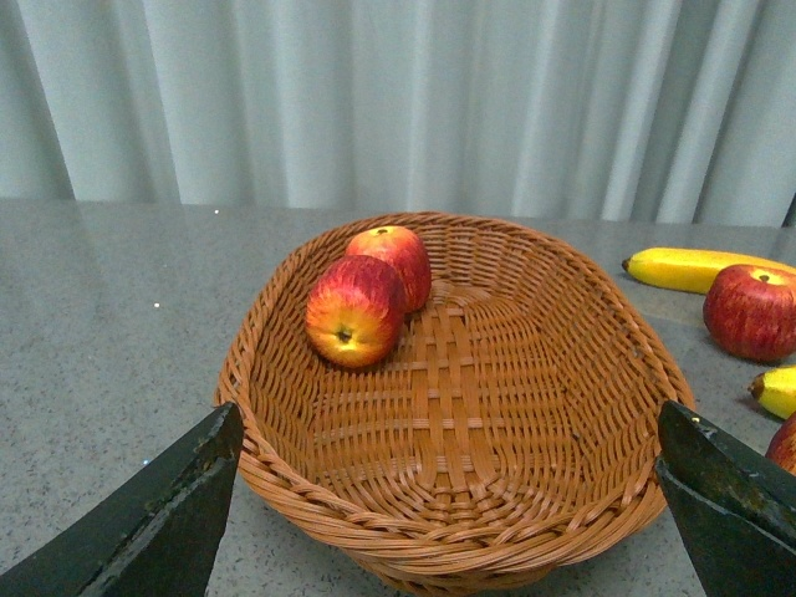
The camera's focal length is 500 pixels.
Which is farther from the gripper's fingertips, the banana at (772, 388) or the yellow-streaked apple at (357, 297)? Answer: The banana
To bring the apple basket at (479, 460) to the banana, is the motion to the right or to the left in the image? Answer: Right
Should the yellow-streaked apple go down or up in the frame in order to reach the apple basket at (479, 460)? Answer: Down
